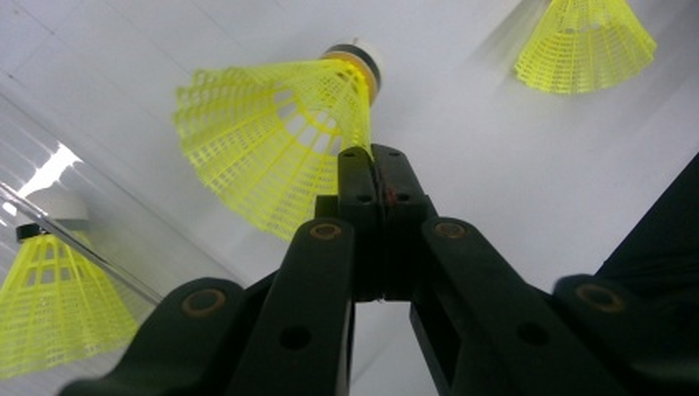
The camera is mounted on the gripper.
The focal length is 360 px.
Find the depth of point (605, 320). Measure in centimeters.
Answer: 5.6 centimeters
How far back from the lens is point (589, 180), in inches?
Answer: 9.7 inches
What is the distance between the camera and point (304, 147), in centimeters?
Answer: 16.1 centimeters
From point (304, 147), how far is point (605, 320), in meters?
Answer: 0.129 meters
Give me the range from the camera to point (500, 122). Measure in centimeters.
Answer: 23.0 centimeters
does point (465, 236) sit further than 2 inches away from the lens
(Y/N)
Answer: Y
